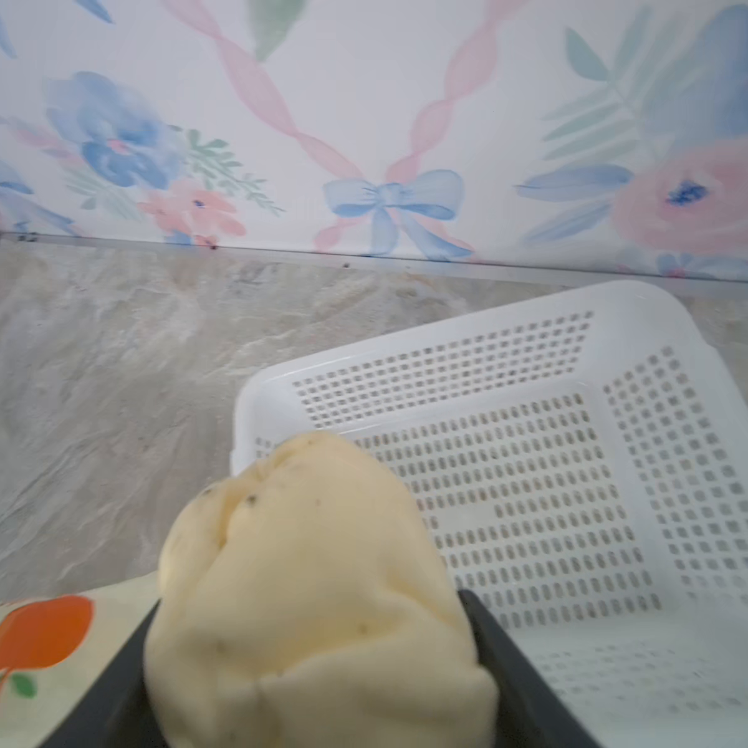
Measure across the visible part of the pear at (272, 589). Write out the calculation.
Real span ≈ 5.3 cm
Opposite edges: (158, 589), (455, 589)
Apparent span = 455 - 158 = 297 px
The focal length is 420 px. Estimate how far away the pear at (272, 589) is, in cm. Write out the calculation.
Depth = focal length · real span / apparent span = 420 · 5.3 / 297 = 7.5 cm
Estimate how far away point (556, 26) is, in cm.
27.8
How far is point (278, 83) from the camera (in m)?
0.364
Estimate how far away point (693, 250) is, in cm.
39.6
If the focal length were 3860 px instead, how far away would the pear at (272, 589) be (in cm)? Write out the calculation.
Depth = focal length · real span / apparent span = 3860 · 5.3 / 297 = 68.9 cm
